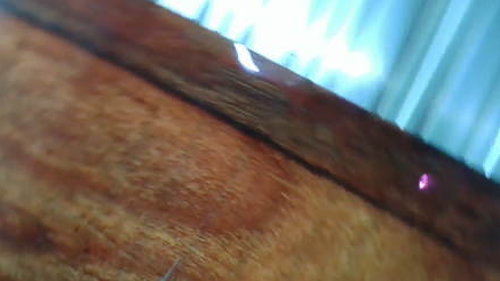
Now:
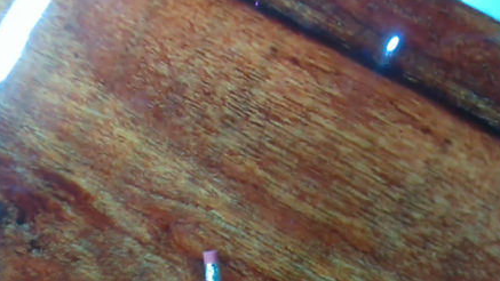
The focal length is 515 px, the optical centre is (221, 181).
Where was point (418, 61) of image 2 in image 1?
[133, 48]
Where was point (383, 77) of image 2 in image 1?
[109, 60]
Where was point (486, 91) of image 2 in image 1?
[184, 70]
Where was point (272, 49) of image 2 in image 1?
[24, 40]
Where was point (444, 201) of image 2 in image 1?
[156, 152]
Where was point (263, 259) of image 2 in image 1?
[22, 201]
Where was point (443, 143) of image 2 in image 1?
[154, 109]
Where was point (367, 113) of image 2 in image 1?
[98, 88]
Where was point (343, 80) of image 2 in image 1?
[79, 63]
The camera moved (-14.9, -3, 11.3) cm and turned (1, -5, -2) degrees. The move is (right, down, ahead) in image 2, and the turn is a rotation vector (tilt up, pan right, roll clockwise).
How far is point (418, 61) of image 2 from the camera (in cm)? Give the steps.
Match in image 1: (133, 48)
Lens distortion: small
With the camera's turn undone = (133, 48) rotated by (-1, 5, 2) degrees = (183, 57)
Shift in x = 183 - 418 = -235 px
Pixels from centre = 183 - 221 = -38 px
Depth = (focal length · move right - pixels from centre · move ahead) / shift = (515 · (-14.9) - (-38) · 11.3) / (-235) = (-7673.5 - (-429.4)) / (-235) = -7244.1 / (-235) = 30.8 cm
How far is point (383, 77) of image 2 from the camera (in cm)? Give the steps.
Match in image 1: (109, 60)
Lens distortion: small
With the camera's turn undone = (109, 60) rotated by (-1, 5, 2) degrees = (160, 68)
Shift in x = 160 - 383 = -223 px
Pixels from centre = 160 - 221 = -61 px
Depth = (focal length · move right - pixels from centre · move ahead) / shift = (515 · (-14.9) - (-61) · 11.3) / (-223) = (-7673.5 - (-689.3)) / (-223) = -6984.2 / (-223) = 31.3 cm
